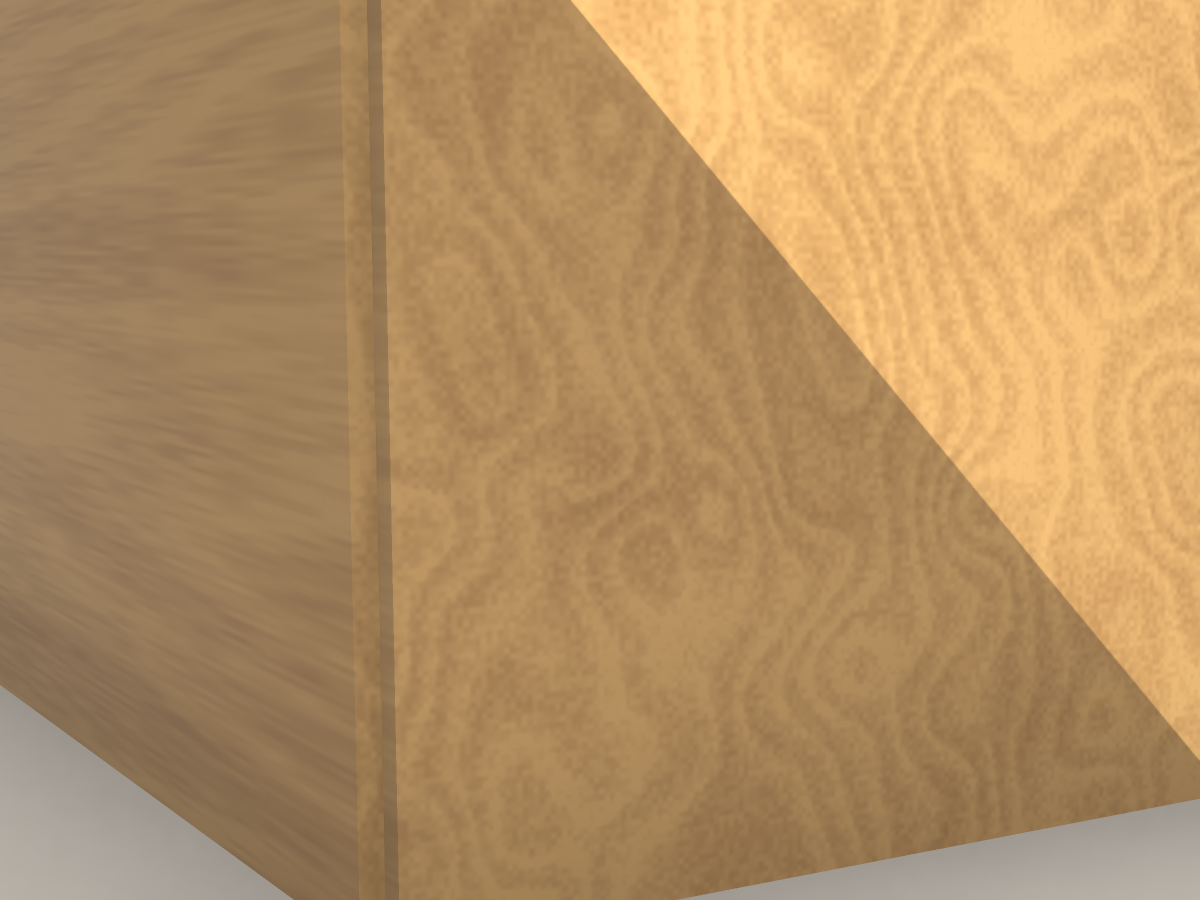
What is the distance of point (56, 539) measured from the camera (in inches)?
14.66

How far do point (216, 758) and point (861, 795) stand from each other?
0.092 m

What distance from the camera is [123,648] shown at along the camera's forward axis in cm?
34.1

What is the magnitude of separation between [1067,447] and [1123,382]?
14mm

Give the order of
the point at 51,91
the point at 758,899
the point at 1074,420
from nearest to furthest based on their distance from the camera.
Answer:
the point at 758,899, the point at 1074,420, the point at 51,91

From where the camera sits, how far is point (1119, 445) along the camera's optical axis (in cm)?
31.0

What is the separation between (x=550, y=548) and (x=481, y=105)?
0.055 metres

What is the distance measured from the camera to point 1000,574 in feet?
0.987

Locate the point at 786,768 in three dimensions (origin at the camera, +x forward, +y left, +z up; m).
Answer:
(0.285, -0.025, -0.043)

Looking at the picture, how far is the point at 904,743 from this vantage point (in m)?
0.295

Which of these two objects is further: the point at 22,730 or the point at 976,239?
the point at 22,730

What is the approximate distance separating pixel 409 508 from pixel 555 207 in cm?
4.1

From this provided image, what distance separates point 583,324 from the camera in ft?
0.865

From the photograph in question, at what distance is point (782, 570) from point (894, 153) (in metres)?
0.058

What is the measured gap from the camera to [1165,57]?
12.13 inches

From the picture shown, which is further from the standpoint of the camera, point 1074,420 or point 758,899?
point 1074,420

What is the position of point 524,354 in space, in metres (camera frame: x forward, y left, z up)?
(0.260, 0.009, 0.012)

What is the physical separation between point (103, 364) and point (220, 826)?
82mm

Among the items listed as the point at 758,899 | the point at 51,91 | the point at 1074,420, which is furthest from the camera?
the point at 51,91

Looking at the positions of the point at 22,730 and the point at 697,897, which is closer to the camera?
the point at 697,897

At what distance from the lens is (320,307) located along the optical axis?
25.9cm

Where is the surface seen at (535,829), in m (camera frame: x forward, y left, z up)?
(0.267, 0.008, -0.048)

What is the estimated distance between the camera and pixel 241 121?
0.279 m
